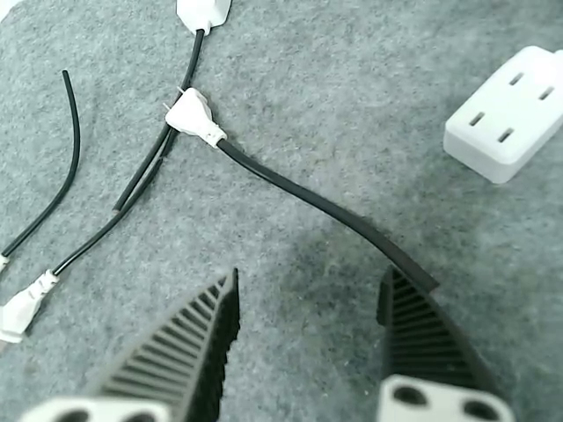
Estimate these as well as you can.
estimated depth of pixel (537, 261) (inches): 5
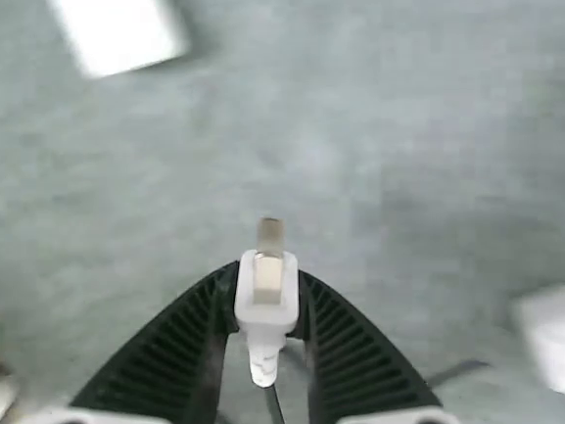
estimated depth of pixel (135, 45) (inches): 6
